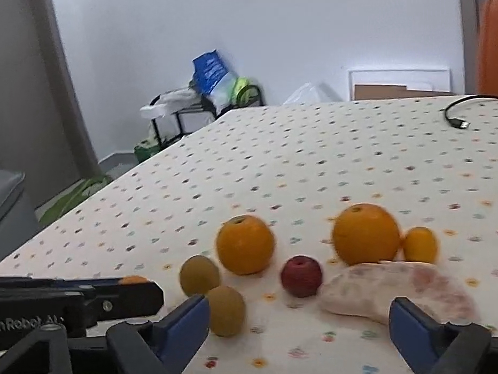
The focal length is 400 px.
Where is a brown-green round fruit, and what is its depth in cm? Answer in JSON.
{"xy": [199, 274], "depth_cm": 23.2}
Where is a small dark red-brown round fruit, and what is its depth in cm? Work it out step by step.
Location: (303, 272)
Endpoints: (283, 267), (320, 286)
Apparent span = √((320 − 283)² + (286 − 267)²) = 42 px
Real span ≈ 2.4 cm
Distance = focal length × real span ÷ apparent span = 400 × 2.4 ÷ 42 = 22.9 cm
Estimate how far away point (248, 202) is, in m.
0.35
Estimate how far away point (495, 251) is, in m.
0.23
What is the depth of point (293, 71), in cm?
190.5
